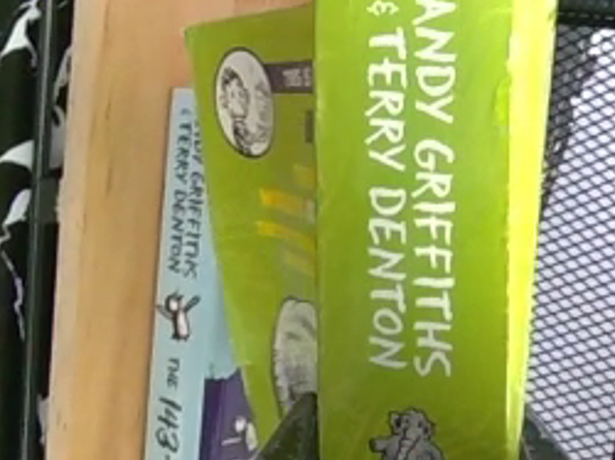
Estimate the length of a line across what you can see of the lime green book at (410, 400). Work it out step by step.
Actual size ≈ 2.4 cm
Opposite edges: (318, 400), (522, 400)
Apparent size = 522 - 318 = 204 px
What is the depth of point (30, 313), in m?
0.223
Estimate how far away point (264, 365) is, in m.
0.194
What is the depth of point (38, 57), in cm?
21.2
